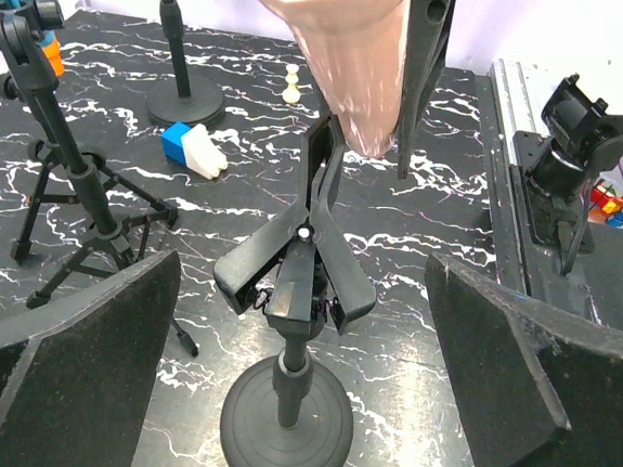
What is the longest measurement of the blue-and-white block at pixel <189, 146>? Reply in plain English.
Answer: 8.2 cm, roughly.
Which is farther away in this picture, the blue-and-white block at pixel <189, 146> or the tripod stand at pixel <31, 82>? Reply in plain English.
Answer: The blue-and-white block is more distant.
Tell me the distance from the camera to the round-base stand at pixel <254, 439>. Reply in plain English.
Answer: About 34.4 cm.
